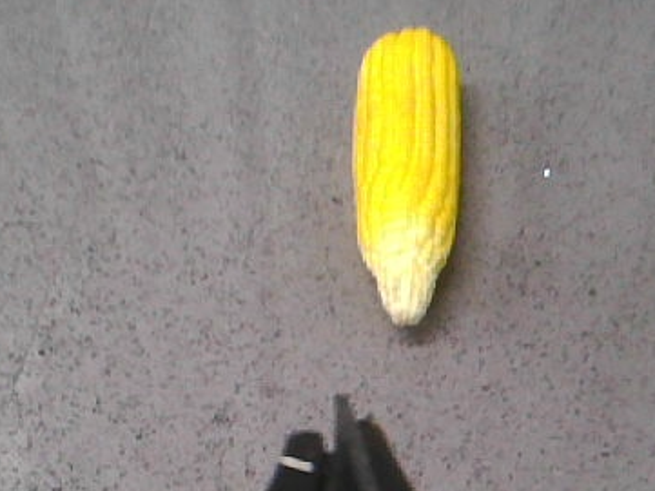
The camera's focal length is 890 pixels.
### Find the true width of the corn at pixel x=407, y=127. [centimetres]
around 4.6 cm

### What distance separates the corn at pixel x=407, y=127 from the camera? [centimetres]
around 39.9 cm

